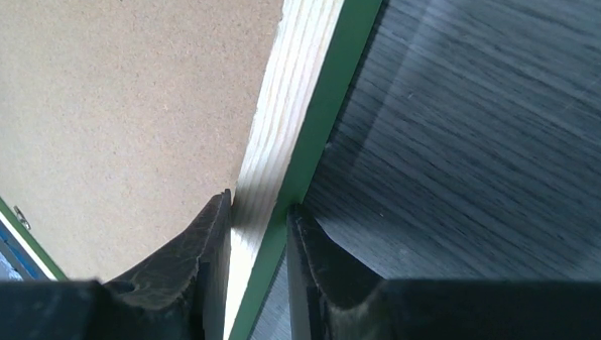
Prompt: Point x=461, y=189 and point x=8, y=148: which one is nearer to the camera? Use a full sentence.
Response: Looking at point x=461, y=189 and point x=8, y=148, what sits nearer the lens is point x=461, y=189.

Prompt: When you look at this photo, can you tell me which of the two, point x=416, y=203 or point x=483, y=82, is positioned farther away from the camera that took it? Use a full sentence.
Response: Of point x=416, y=203 and point x=483, y=82, the one with the larger depth is point x=416, y=203.

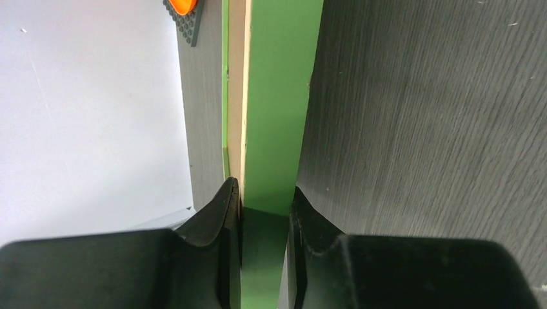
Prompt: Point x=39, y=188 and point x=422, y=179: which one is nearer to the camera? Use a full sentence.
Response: Looking at point x=39, y=188 and point x=422, y=179, what sits nearer the lens is point x=422, y=179.

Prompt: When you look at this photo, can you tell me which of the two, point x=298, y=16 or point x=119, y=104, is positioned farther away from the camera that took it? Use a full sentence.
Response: Of point x=298, y=16 and point x=119, y=104, the one with the larger depth is point x=119, y=104.

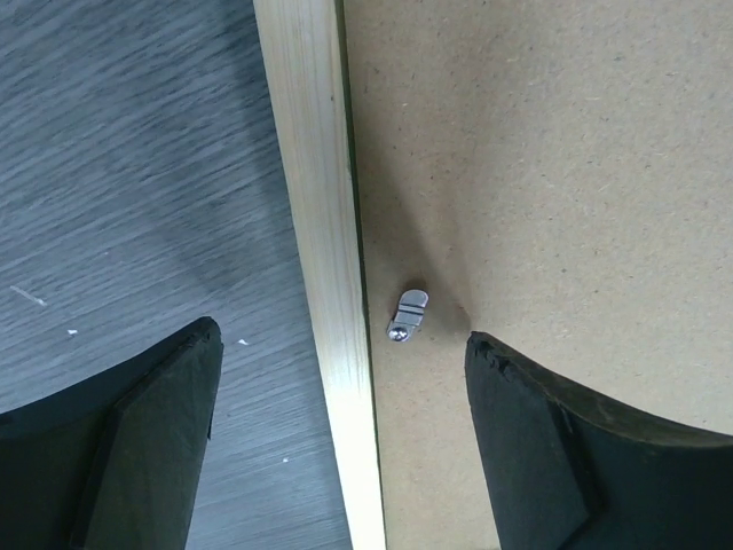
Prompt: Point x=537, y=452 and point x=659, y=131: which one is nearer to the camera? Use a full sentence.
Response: Looking at point x=537, y=452 and point x=659, y=131, what sits nearer the lens is point x=537, y=452.

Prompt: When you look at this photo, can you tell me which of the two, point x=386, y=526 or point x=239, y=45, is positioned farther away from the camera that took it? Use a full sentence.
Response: Of point x=386, y=526 and point x=239, y=45, the one with the larger depth is point x=386, y=526.

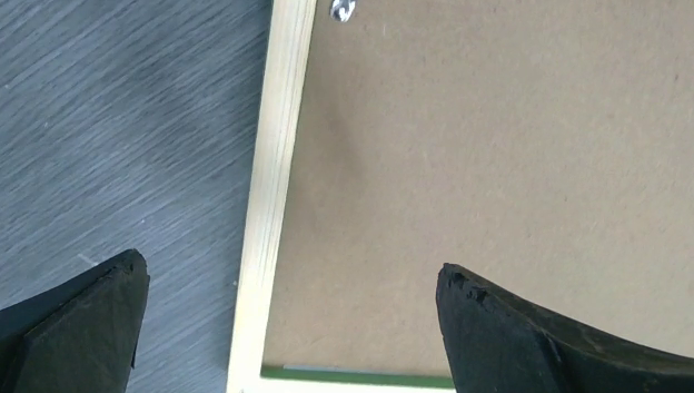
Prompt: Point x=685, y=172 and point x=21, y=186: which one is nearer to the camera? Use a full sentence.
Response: Looking at point x=685, y=172 and point x=21, y=186, what sits nearer the lens is point x=21, y=186.

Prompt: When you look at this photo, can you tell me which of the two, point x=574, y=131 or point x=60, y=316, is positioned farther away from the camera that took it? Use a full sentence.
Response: Of point x=574, y=131 and point x=60, y=316, the one with the larger depth is point x=574, y=131.

